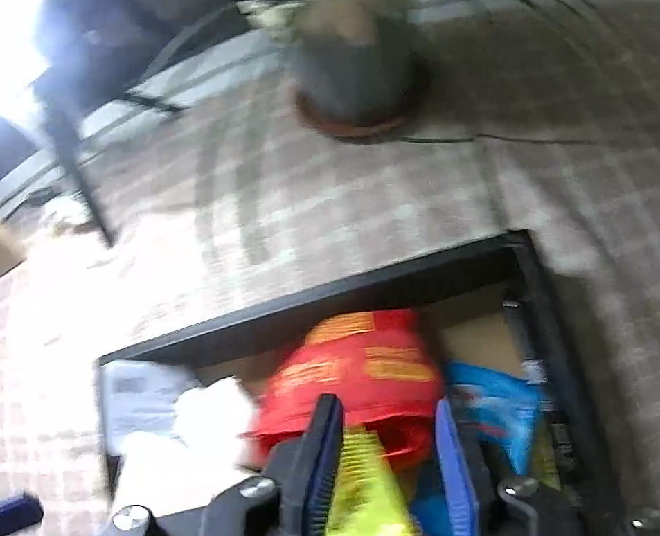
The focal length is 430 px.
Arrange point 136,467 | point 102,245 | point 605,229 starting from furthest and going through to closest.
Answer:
1. point 102,245
2. point 605,229
3. point 136,467

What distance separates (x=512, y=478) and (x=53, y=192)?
0.572 metres

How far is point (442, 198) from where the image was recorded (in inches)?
12.38

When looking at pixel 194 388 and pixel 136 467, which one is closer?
pixel 136 467

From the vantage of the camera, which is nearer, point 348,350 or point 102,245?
point 348,350

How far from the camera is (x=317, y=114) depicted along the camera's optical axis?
370 millimetres

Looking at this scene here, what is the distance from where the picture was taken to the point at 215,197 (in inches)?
14.74

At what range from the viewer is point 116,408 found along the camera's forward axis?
251 mm

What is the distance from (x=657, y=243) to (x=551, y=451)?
180mm

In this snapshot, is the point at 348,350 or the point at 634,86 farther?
the point at 634,86

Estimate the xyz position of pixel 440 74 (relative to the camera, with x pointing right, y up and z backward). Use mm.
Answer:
(99, 187, -370)

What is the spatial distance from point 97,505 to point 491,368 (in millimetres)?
339

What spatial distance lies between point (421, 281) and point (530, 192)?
122 mm

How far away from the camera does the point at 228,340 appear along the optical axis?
10.83 inches

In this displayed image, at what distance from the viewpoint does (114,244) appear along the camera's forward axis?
39.0cm

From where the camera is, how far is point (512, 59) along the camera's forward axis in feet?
1.179

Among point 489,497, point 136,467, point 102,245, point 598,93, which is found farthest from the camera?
point 102,245

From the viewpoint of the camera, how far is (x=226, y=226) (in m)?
0.357

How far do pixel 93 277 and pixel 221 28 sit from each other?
30.6 cm

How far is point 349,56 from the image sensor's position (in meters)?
0.280

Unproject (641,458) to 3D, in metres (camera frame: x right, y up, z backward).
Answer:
(0.200, -0.123, -0.203)

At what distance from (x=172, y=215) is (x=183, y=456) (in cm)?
23.4

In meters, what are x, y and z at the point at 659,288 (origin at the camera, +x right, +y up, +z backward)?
(0.237, -0.011, -0.242)
